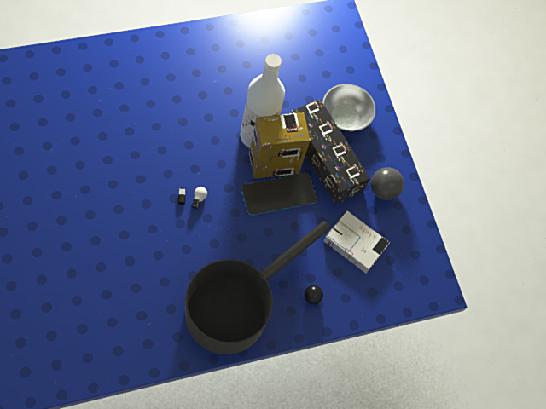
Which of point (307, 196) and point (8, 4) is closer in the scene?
point (307, 196)

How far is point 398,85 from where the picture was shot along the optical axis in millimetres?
3055

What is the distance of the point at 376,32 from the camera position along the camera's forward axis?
10.293 feet

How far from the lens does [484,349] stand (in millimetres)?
2689

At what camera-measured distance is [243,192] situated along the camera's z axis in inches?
72.23

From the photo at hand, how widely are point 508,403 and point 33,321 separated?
1582 mm

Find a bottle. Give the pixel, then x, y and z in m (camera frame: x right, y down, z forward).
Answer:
(263, 97), at (-0.020, -0.215, 1.705)

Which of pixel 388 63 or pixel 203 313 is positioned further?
pixel 388 63

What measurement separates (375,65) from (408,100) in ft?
3.414

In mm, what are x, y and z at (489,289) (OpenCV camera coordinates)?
(707, 277, 2775)

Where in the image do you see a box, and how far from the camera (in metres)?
(356, 241), 1.798 metres

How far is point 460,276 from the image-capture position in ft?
9.124

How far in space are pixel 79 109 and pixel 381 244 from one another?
0.724m

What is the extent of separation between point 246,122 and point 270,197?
16.9cm

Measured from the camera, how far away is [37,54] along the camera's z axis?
6.296 feet

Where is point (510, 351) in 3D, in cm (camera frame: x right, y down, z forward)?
(75.5, 46.7, 269.7)

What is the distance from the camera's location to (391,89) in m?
3.045

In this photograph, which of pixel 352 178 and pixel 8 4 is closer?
pixel 352 178

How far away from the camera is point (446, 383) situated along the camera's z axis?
103.50 inches
